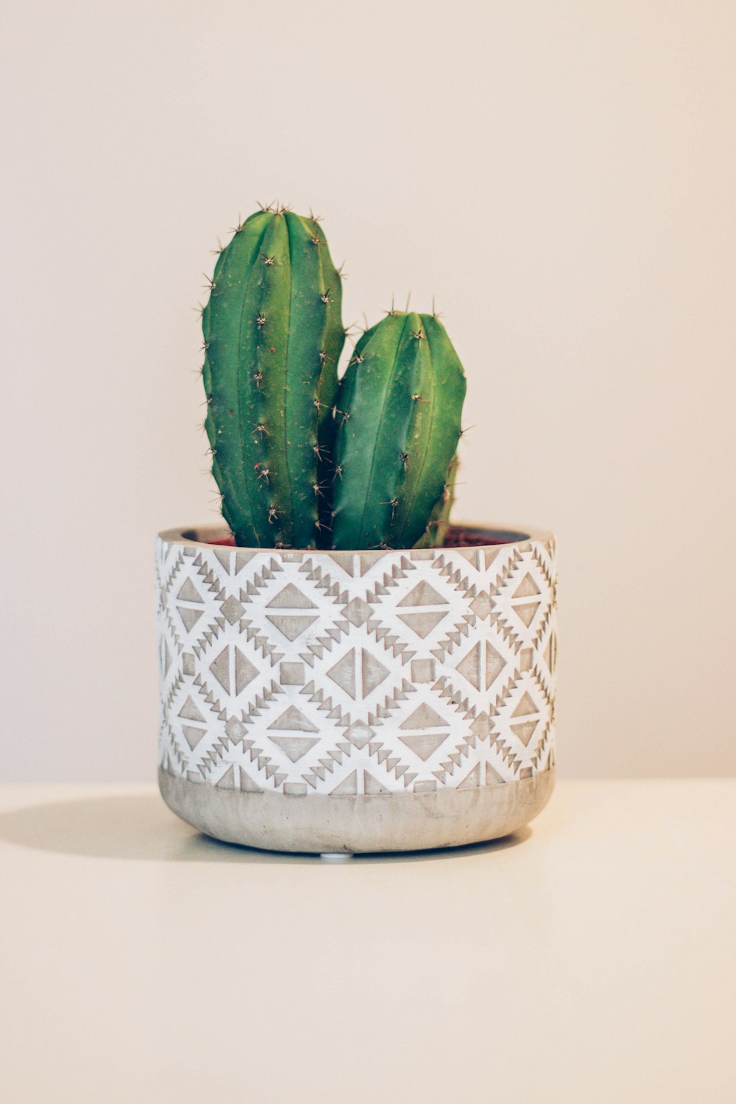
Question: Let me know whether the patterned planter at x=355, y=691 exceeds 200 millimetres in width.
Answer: nope

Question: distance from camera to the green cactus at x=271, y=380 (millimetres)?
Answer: 625

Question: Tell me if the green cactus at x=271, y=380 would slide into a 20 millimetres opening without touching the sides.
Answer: nope

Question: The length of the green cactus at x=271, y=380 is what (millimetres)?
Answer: 108

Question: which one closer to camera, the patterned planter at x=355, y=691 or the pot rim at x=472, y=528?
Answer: patterned planter

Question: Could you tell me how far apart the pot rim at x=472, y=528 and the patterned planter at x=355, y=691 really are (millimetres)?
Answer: 117

